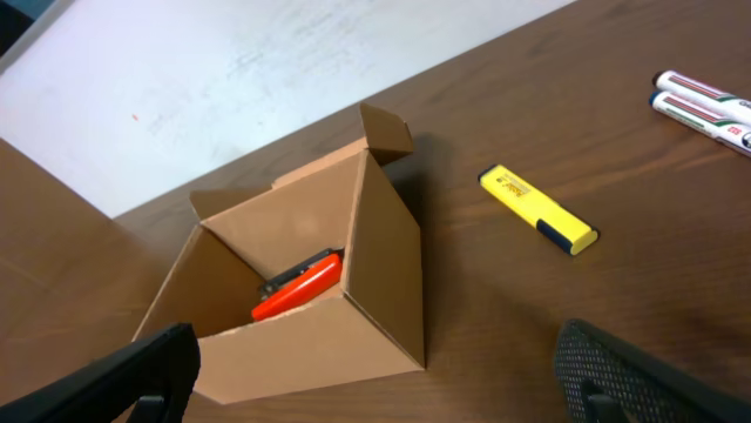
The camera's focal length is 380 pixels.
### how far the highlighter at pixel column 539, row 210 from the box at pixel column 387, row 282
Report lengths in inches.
The estimated distance from the box at pixel column 387, row 282 to the highlighter at pixel column 539, row 210 is 4.9 in.

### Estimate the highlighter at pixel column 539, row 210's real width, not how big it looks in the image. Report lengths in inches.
The estimated width of the highlighter at pixel column 539, row 210 is 1.0 in.

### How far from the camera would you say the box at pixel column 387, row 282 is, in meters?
Looking through the camera, the box at pixel column 387, row 282 is about 0.247 m away.

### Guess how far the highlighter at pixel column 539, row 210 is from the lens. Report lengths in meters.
The depth of the highlighter at pixel column 539, row 210 is 0.276 m.

